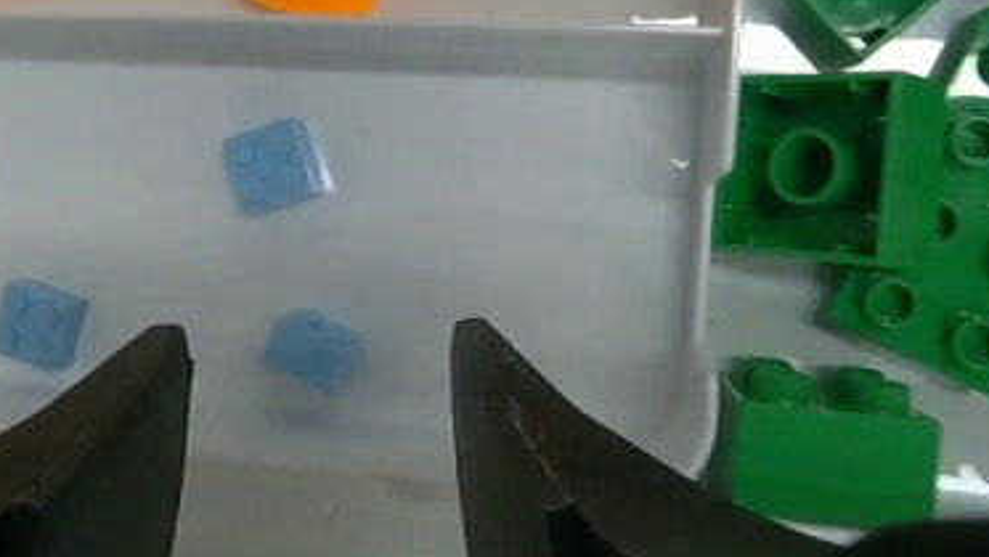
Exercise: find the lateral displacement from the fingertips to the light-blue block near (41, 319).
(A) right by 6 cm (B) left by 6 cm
(B) left by 6 cm

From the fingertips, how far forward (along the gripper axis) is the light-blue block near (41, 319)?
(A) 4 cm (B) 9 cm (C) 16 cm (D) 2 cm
(A) 4 cm

